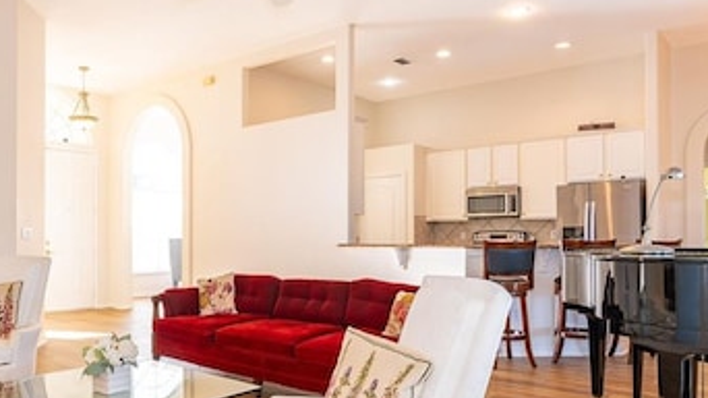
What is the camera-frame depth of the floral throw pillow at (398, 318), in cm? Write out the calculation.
Opposite edges: (407, 290), (388, 338)
Real size across the line of sight ≈ 34.9 cm
Apparent size = √((407 - 388)² + (338 - 290)²) = 52 px
Focal length ≈ 560 px
Distance = focal length · real size / apparent size = 560 · 34.9 / 52 = 375.8 cm
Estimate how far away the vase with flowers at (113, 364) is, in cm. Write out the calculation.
Opposite edges: (112, 333), (111, 395)
Real size across the line of sight ≈ 30.0 cm
Apparent size = √((112 - 111)² + (395 - 333)²) = 62 px
Distance = focal length · real size / apparent size = 560 · 30.0 / 62 = 271.0 cm
